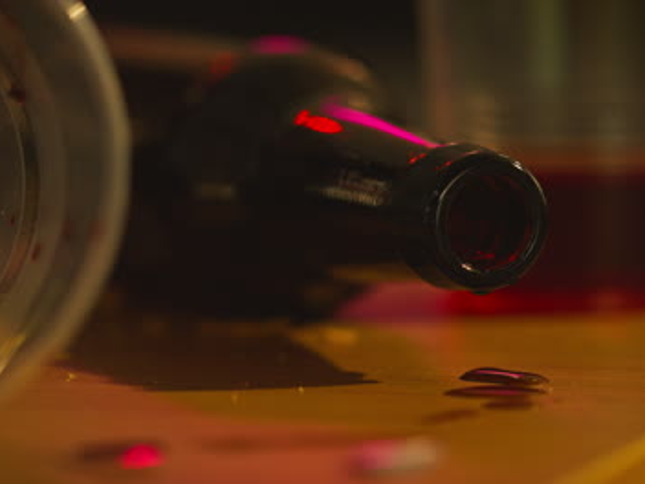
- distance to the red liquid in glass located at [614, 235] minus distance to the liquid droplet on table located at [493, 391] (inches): 4
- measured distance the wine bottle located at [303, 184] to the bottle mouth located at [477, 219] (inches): 2
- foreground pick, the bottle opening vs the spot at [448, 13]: bottle opening
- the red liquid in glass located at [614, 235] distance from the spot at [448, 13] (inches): 3
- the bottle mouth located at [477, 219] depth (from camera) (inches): 12
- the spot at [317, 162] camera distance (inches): 13
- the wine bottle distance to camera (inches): 14
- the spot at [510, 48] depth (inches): 17
